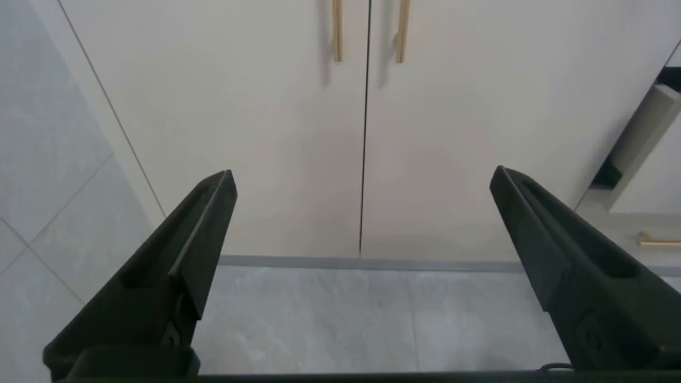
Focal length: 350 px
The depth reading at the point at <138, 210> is 67.6 centimeters.
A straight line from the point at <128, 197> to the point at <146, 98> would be 21.7 centimeters long.
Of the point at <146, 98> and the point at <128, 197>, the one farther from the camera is the point at <128, 197>.
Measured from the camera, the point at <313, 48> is 47.0 centimeters away.
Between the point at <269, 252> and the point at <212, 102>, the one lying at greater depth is the point at <269, 252>.
